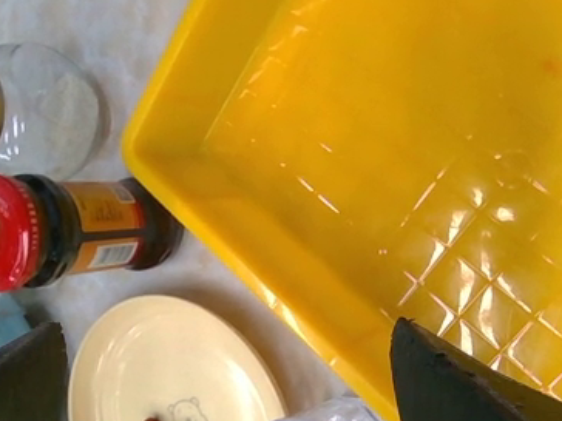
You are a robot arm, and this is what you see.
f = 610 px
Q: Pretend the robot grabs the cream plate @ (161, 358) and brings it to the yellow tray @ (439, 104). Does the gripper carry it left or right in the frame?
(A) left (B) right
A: B
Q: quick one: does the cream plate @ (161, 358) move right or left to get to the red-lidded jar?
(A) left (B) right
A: A
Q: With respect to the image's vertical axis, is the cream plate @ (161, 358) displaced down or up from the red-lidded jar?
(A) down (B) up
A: A
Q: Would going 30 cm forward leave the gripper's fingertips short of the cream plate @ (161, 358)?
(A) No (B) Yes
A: A
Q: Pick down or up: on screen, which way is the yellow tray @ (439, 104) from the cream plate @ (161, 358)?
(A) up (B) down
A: A
